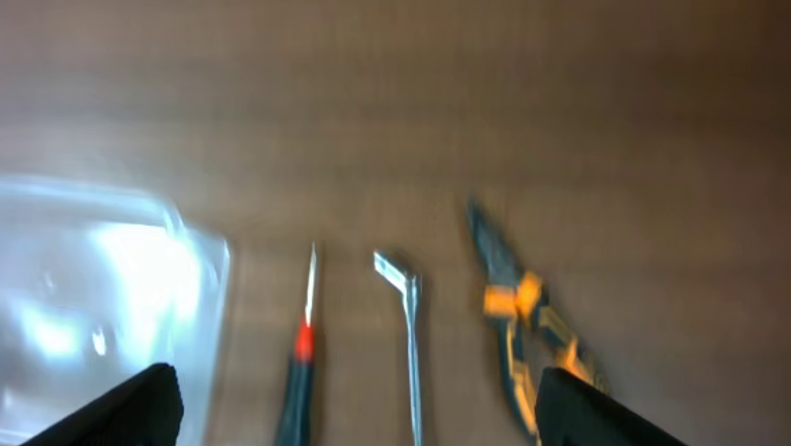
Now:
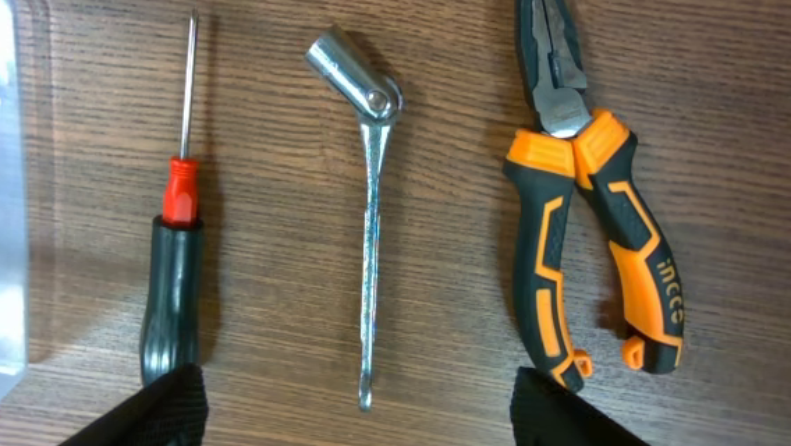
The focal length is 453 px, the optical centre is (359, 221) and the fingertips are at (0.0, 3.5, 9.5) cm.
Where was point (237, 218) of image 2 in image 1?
[334, 359]
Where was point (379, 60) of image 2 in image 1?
[406, 263]
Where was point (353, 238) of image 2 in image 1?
[402, 367]
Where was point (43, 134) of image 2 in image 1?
[231, 317]
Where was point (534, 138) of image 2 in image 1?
[494, 290]
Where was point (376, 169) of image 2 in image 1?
[412, 317]
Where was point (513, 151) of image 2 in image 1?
[484, 302]
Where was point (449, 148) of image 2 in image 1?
[450, 310]
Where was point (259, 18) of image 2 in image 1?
[346, 250]
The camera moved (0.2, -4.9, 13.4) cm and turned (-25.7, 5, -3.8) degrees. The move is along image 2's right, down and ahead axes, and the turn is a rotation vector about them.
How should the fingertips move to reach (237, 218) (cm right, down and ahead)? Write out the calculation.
In image 1: (334, 359)
Lens distortion: small
Without the rotation = (334, 359) rotated by (25.7, -5, 3.8) degrees = (293, 148)
Parallax in y = 148 - 218 = -70 px
Pixels from centre = 148 - 221 = -73 px
Depth = (focal length * move down - pixels from centre * move ahead) / parallax = (453 * (-4.9) - (-73) * 13.4) / (-70) = (-2219.7 - (-978.2)) / (-70) = -1241.5 / (-70) = 17.7 cm
Right of the camera = (x - centre x) * depth / focal length = (237 - 359) * 17.7 / 453 = -4.8 cm
Down from the camera = (y - centre y) * depth / focal length = (218 - 221) * 17.7 / 453 = -0.1 cm
From the fingertips = (right, down, depth) - fingertips = (-4.8, -0.1, 17.7) - (0.0, 3.5, 9.5) = (-4.8, -3.6, 8.2) cm
Would closing now pinch that exact spot? no
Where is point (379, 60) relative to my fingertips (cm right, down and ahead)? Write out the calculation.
In image 1: (406, 263)
Lens distortion: small
Without the rotation = (406, 263) rotated by (25.7, -5, 3.8) degrees = (371, 55)
Parallax in x = 371 - 379 = -8 px, too small to triangulate
Depth ~ 15.6 cm
Right of the camera = (x - centre x) * depth / focal length = (379 - 359) * 15.6 / 453 = 0.7 cm
Down from the camera = (y - centre y) * depth / focal length = (60 - 221) * 15.6 / 453 = -5.5 cm
From the fingertips = (right, down, depth) - fingertips = (0.7, -5.5, 15.6) - (0.0, 3.5, 9.5) = (0.7, -9.0, 6.1) cm
Would closing now pinch that exact spot? no
